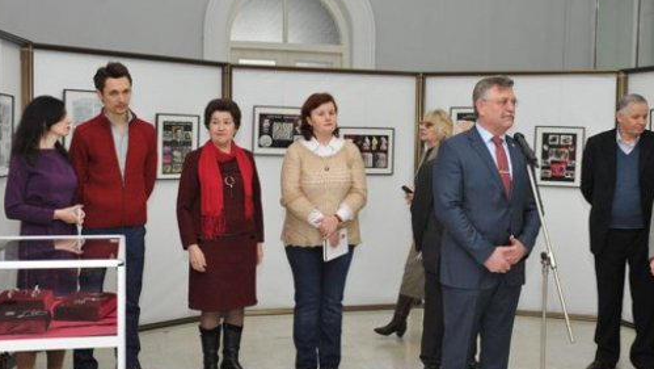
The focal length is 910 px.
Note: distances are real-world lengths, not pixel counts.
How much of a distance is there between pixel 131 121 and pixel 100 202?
1.71 feet

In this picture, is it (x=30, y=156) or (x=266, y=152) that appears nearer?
(x=30, y=156)

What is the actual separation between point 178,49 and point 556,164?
4.08 metres

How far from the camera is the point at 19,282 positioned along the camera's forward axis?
11.9 feet

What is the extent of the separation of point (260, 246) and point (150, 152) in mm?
853

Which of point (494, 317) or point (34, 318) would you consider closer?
point (34, 318)

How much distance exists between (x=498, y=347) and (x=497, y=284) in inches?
13.4

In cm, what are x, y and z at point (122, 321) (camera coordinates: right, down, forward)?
(-79, 53, 355)

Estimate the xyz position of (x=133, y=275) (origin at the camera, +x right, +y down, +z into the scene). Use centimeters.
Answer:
(-112, 52, 530)

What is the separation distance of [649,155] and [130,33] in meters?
5.61

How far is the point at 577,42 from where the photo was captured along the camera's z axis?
10.4 metres

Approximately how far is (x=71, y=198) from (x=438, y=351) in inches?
97.5

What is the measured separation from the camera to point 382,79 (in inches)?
306

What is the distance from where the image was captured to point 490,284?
4243 millimetres

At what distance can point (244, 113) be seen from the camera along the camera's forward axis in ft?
24.4

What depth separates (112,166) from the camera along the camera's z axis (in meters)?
5.14

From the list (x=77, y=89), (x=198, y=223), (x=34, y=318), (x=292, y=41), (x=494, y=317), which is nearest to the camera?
(x=34, y=318)

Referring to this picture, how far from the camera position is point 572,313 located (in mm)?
7673

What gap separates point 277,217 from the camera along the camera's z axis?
761cm

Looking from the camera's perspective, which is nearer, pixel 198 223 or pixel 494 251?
pixel 494 251

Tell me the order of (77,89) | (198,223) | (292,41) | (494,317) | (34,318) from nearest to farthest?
(34,318), (494,317), (198,223), (77,89), (292,41)

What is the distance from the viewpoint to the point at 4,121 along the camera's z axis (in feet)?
18.5

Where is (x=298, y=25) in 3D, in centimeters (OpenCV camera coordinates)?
(-31, -172, 991)
